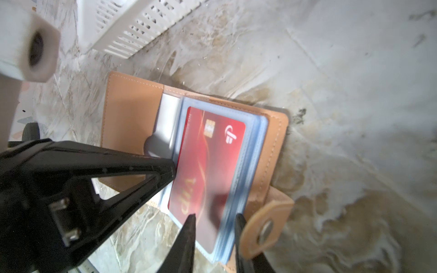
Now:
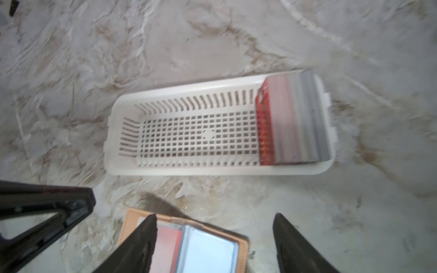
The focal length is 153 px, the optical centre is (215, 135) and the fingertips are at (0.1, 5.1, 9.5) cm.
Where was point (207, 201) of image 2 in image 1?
[210, 60]
